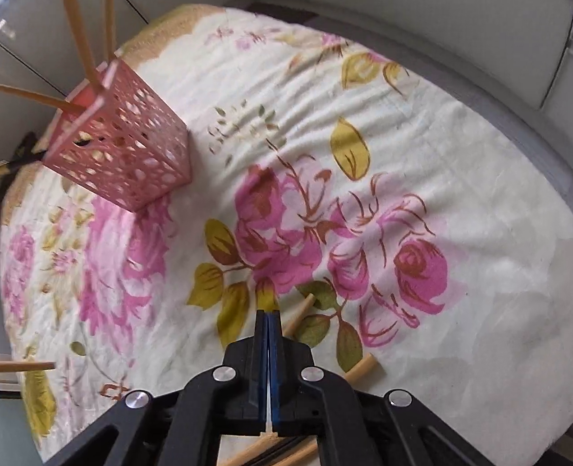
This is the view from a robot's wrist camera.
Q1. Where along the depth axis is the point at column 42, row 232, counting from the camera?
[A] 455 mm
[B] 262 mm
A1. B

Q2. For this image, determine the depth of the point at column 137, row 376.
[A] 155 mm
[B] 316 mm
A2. A

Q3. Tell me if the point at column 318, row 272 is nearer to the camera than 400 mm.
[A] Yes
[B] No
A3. A

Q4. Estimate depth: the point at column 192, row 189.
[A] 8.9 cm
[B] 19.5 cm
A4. B

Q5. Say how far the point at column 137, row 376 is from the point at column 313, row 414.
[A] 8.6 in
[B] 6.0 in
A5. B

